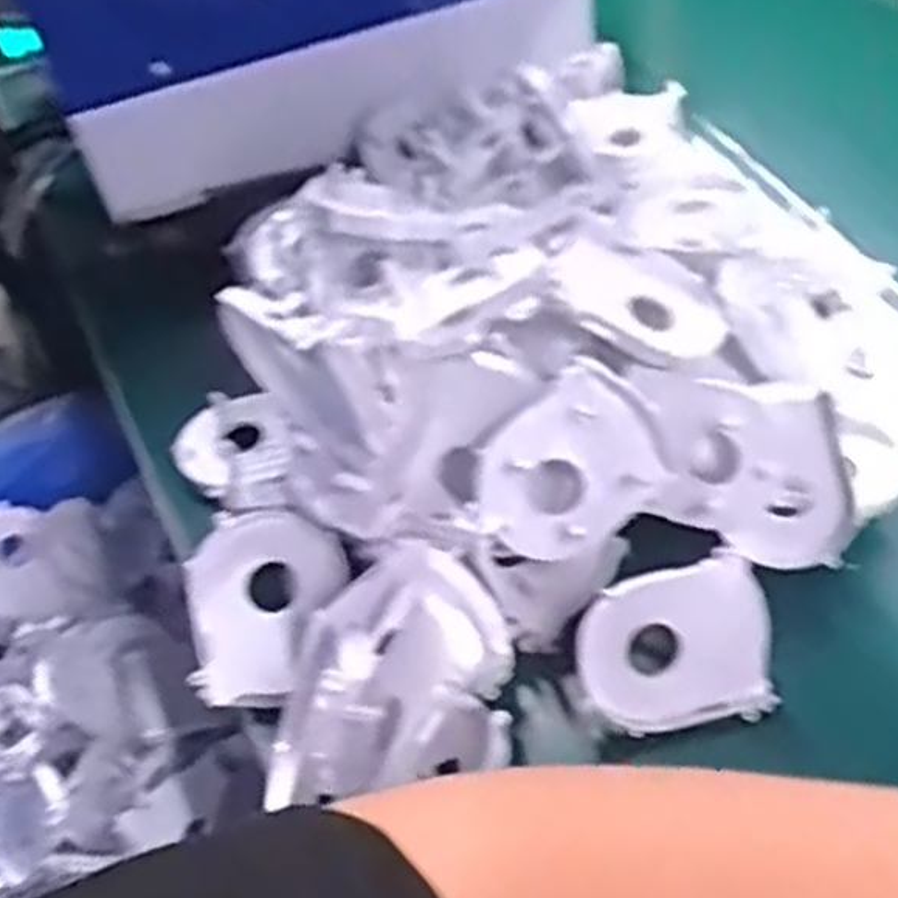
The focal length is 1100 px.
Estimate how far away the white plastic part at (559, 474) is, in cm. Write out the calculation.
Endpoints: (496, 540), (643, 406)
Actual span ≈ 8.5 cm
Apparent span = √((643 − 496)² + (540 − 406)²) = 199 px
Distance = focal length × actual span / apparent span = 1100 × 8.5 / 199 = 47.0 cm
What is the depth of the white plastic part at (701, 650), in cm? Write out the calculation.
Endpoints: (574, 642), (770, 642)
Actual span ≈ 8.3 cm
Apparent span = 770 − 574 = 196 px
Distance = focal length × actual span / apparent span = 1100 × 8.3 / 196 = 46.6 cm
